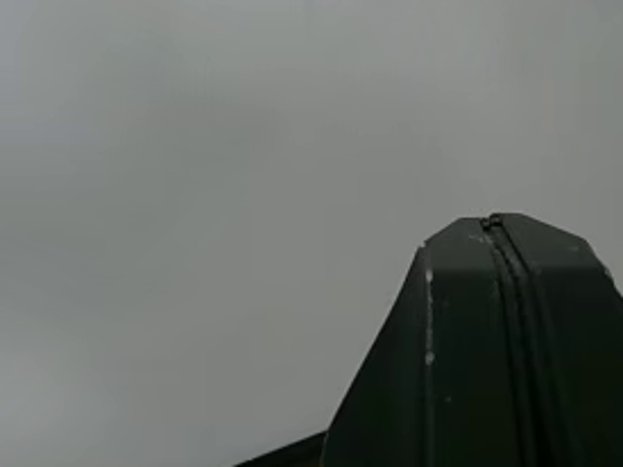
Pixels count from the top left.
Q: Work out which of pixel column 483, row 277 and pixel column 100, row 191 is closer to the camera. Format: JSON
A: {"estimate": "pixel column 483, row 277"}
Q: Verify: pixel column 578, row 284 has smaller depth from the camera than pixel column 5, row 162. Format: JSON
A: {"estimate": true}
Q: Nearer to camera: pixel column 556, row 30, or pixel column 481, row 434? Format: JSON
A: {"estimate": "pixel column 481, row 434"}
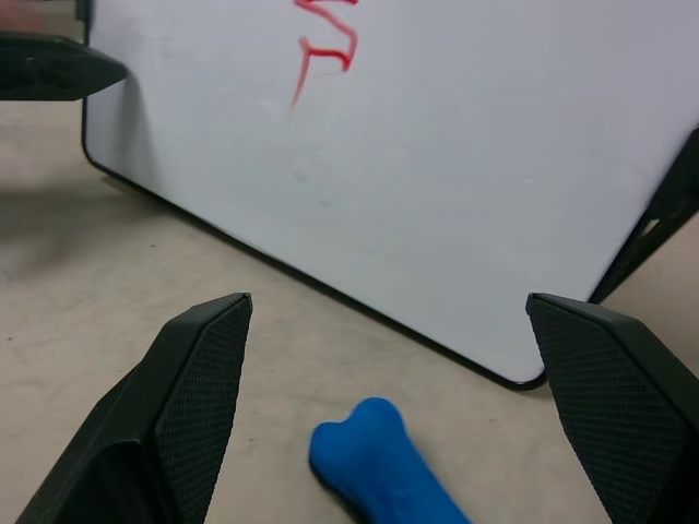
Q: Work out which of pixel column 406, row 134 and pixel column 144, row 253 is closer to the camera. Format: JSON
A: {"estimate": "pixel column 406, row 134"}
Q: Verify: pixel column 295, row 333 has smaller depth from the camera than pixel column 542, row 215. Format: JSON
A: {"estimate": false}
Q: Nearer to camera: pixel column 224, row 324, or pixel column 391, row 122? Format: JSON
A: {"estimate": "pixel column 224, row 324"}
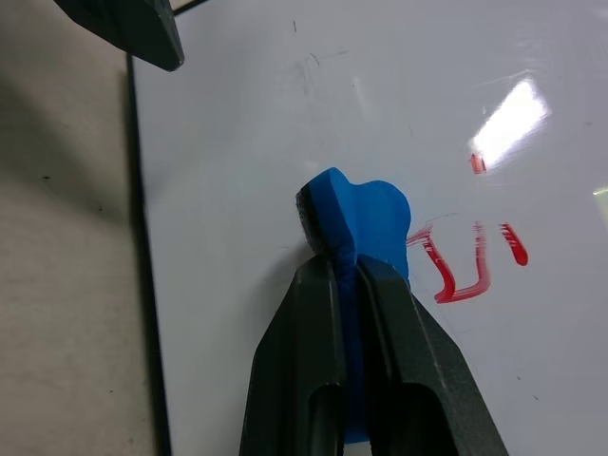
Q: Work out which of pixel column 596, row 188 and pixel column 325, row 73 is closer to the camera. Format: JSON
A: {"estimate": "pixel column 596, row 188"}
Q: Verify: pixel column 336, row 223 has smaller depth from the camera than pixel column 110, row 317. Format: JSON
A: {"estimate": true}
